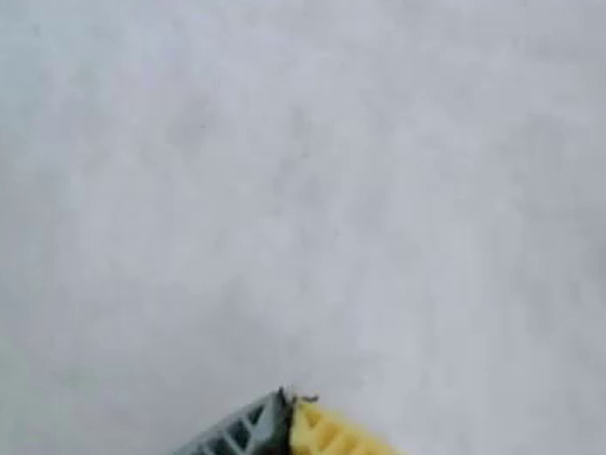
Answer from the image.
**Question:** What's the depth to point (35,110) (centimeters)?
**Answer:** About 19.7 centimeters

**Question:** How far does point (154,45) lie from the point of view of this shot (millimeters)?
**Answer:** About 200 millimeters

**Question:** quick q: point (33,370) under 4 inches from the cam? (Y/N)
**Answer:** N

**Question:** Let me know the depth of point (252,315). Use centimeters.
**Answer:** About 16.9 centimeters

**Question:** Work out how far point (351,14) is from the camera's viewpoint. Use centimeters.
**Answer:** About 19.7 centimeters

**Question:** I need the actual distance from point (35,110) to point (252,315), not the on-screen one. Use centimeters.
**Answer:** About 7.8 centimeters

